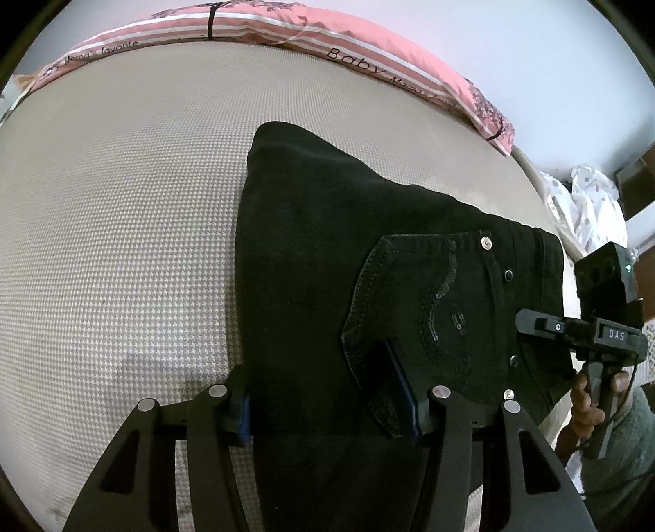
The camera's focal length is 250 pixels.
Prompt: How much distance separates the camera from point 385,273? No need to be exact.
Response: Around 131 mm.

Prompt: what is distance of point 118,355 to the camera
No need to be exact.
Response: Around 92 mm.

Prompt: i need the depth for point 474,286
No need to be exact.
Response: Around 151 mm.

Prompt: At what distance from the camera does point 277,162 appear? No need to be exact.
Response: Around 123 mm.

